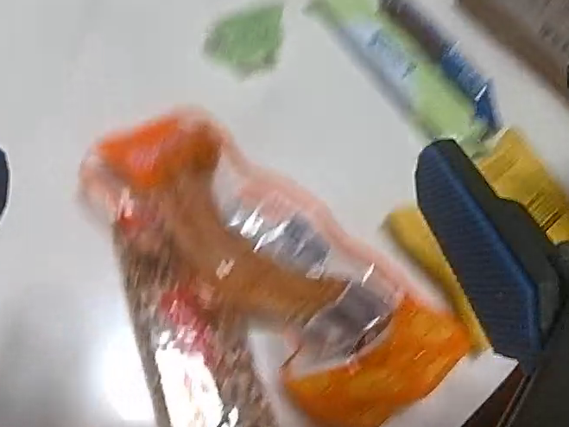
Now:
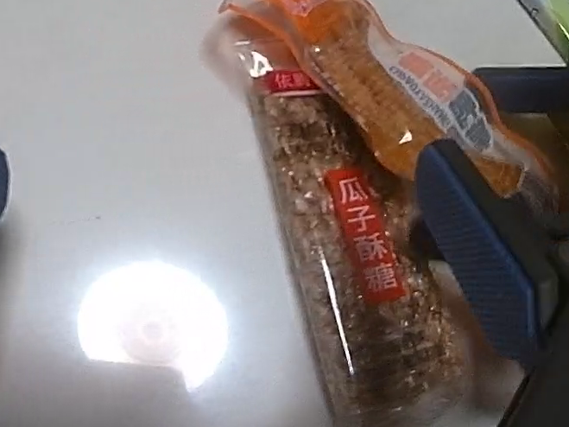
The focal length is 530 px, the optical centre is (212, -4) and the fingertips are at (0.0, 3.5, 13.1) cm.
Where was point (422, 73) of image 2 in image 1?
[259, 201]
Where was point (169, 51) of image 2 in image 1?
[50, 197]
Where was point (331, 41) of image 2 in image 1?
[167, 187]
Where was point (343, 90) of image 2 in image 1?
[171, 231]
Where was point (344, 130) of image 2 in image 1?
[183, 258]
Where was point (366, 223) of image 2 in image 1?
[193, 335]
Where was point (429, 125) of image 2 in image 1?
[256, 252]
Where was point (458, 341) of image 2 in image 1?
[281, 420]
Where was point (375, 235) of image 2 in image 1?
[200, 344]
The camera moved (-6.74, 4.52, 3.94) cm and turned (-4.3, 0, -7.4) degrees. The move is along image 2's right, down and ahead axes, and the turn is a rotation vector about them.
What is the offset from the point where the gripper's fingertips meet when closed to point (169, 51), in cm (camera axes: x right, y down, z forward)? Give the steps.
Same point in image 1: (50, 197)
Lens distortion: too large to triangulate
Depth by eye: about 18.6 cm
Right of the camera = (x - centre x) * depth / focal length = (169 - 212) * 18.6 / 530 = -1.5 cm
Down from the camera = (y - centre y) * depth / focal length = (51 - (-4)) * 18.6 / 530 = 1.9 cm
Offset = (right, down, depth) - fingertips = (-1.5, 1.9, 18.6) - (0.0, 3.5, 13.1) = (-1.5, -1.6, 5.5) cm
Between the fingers? no
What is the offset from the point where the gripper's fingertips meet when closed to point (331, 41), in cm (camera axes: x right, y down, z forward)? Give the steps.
Same point in image 1: (167, 187)
Lens distortion: small
Corrected for the turn = (167, 187) rotated by (4.3, 0, 7.4) degrees = (147, 136)
Parallax in x = 147 - 331 = -184 px
Pixels from centre = 147 - 212 = -65 px
Depth = (focal length * move right - pixels from centre * move ahead) / parallax = (530 * (-6.74) - (-65) * 3.94) / (-184) = (-3572.2 - (-256.1)) / (-184) = -3316.1 / (-184) = 18.0 cm
Right of the camera = (x - centre x) * depth / focal length = (331 - 212) * 18.0 / 530 = 4.0 cm
Down from the camera = (y - centre y) * depth / focal length = (41 - (-4)) * 18.0 / 530 = 1.5 cm
Offset = (right, down, depth) - fingertips = (4.0, 1.5, 18.0) - (0.0, 3.5, 13.1) = (4.0, -2.0, 4.9) cm
Between the fingers? no
